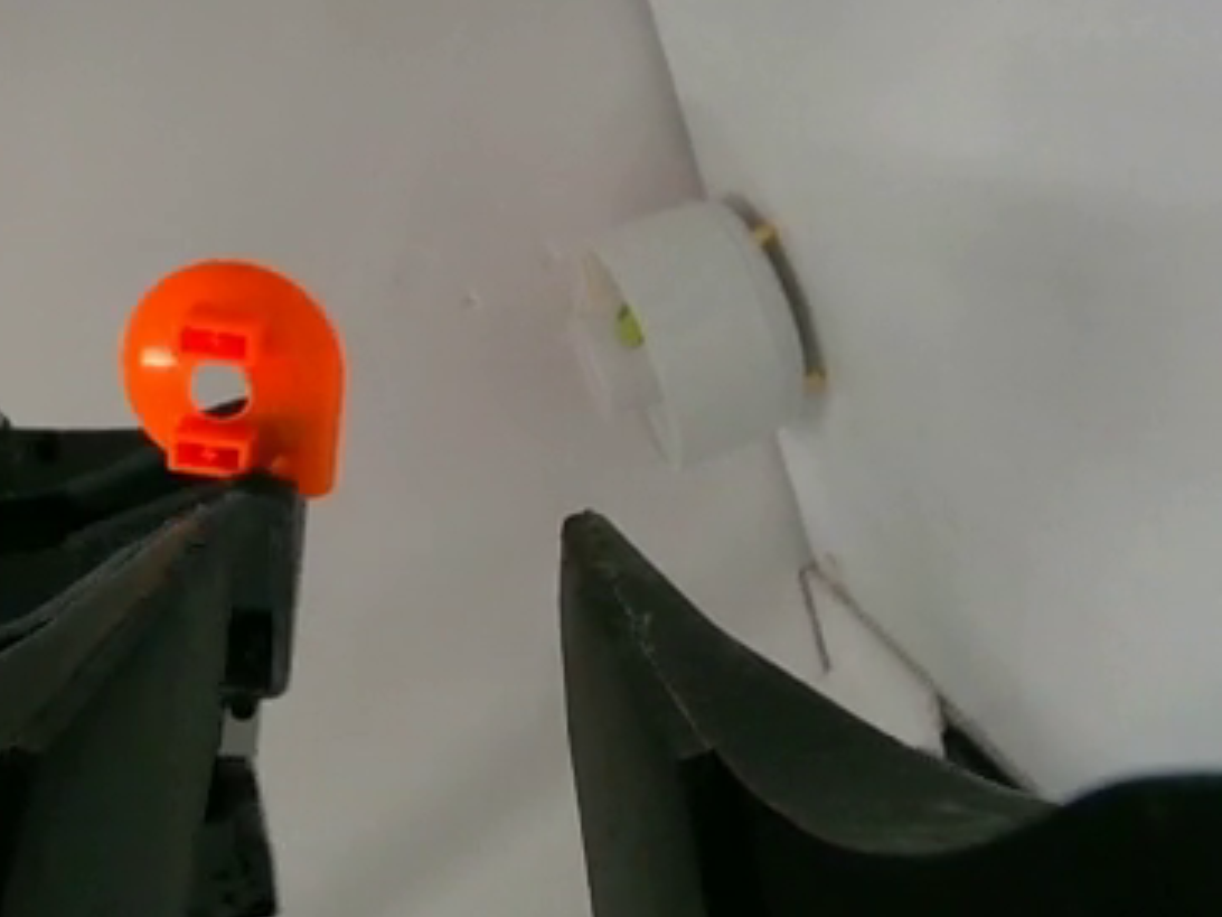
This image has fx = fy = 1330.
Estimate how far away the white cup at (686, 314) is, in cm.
75.8
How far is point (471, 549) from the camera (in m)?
0.910
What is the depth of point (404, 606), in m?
0.915
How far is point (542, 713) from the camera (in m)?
0.957
